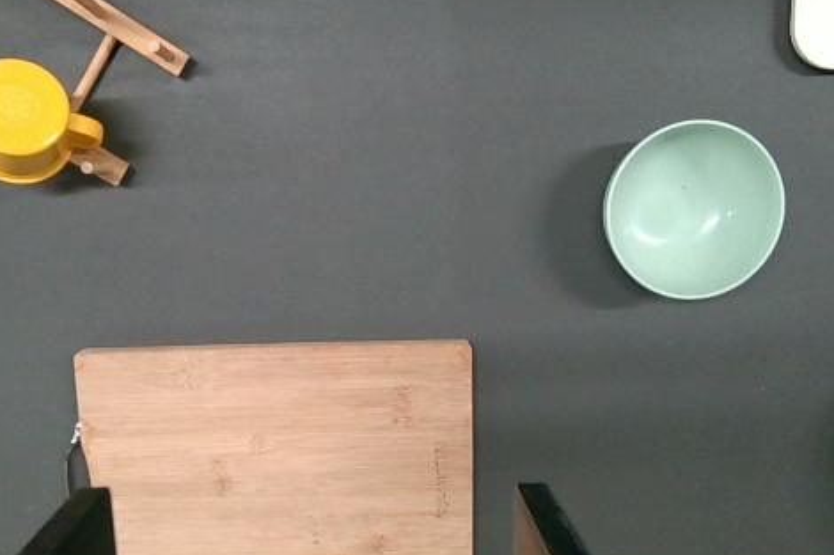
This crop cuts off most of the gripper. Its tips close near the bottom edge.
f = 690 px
To be level with the board @ x=275, y=477, the gripper must still advance 41.0 cm.
The lateral correction needed for the board @ x=275, y=477 is to the left.
